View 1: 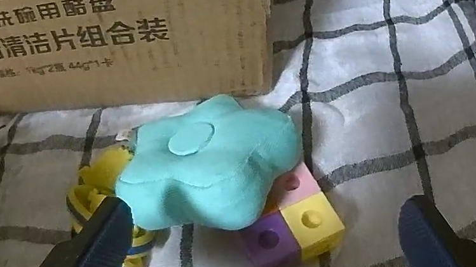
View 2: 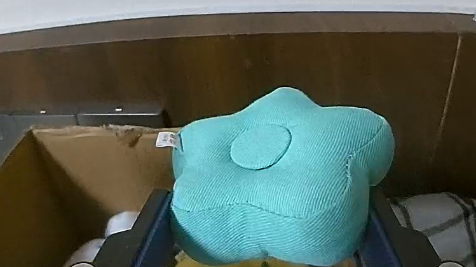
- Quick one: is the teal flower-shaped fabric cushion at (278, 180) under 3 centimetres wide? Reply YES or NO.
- NO.
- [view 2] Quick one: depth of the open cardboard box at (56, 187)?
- 30.0 centimetres.
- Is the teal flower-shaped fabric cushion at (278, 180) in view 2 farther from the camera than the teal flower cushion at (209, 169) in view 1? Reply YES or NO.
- NO.
